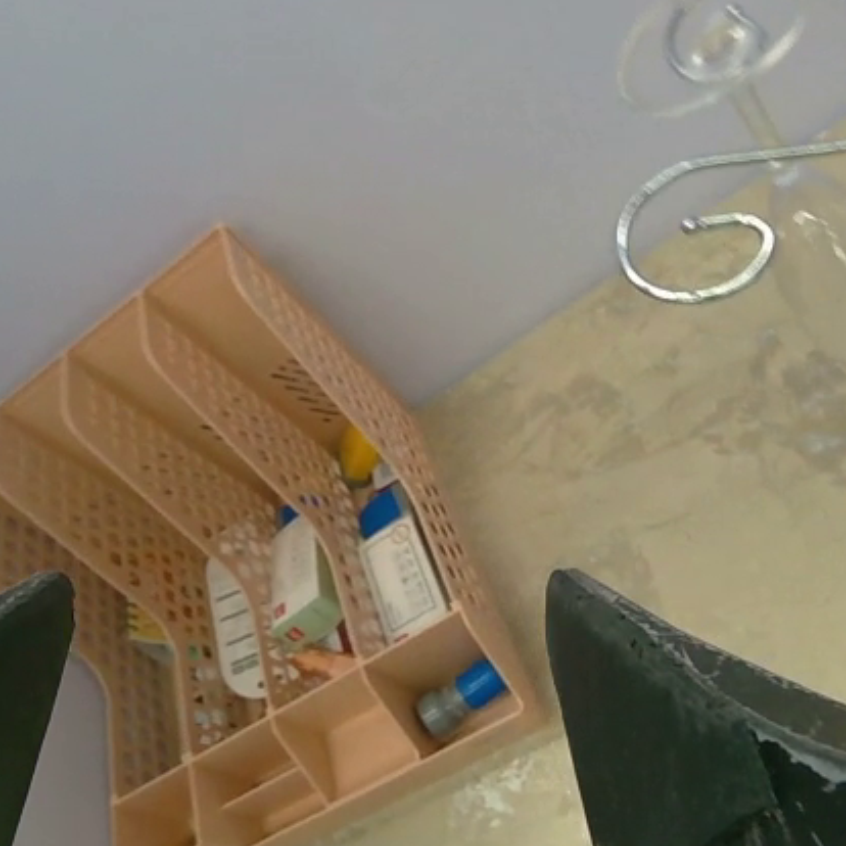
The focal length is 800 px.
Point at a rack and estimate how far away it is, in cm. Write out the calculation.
Pixel: (144, 458)
Opposite edges: (89, 331), (356, 819)
Size in pixels = √((356 - 89)² + (819 - 331)²) = 556 px
Real size ≈ 41.4 cm
Depth = focal length · real size / size in pixels = 800 · 41.4 / 556 = 59.6 cm
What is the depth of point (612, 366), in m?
0.655
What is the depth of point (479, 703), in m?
0.560
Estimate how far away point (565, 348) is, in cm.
69.1
